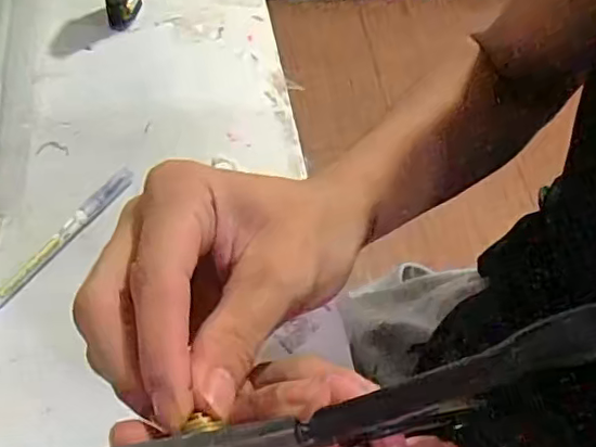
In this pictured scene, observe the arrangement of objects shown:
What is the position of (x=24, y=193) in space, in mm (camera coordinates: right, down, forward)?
(-201, -22, 451)

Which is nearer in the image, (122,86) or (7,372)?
(7,372)

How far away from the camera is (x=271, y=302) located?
0.652 feet

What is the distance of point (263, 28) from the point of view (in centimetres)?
56.2

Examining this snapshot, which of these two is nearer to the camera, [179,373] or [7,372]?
[179,373]

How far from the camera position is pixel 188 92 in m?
0.52

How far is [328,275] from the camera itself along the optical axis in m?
0.22

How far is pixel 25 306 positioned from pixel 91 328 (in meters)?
0.25

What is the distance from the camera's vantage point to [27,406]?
37.4 cm

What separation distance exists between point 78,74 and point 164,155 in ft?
0.37

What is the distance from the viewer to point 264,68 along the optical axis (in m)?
0.54

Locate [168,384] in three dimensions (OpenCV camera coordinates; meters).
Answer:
(-0.035, 0.043, 0.165)

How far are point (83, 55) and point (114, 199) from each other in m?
0.16

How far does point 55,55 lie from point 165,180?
376mm

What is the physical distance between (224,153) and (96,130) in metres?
0.10

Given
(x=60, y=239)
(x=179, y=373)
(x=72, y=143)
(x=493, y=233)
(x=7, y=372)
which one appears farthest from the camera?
(x=493, y=233)

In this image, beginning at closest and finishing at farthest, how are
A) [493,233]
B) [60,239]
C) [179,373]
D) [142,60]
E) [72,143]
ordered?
[179,373] < [60,239] < [72,143] < [142,60] < [493,233]

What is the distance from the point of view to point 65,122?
0.49 metres

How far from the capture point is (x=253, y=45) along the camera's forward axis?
0.55 metres

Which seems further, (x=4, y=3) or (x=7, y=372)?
(x=4, y=3)

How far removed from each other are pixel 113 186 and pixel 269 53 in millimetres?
186

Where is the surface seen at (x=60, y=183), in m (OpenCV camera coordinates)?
(-0.179, -0.029, 0.463)

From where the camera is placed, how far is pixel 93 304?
0.625ft
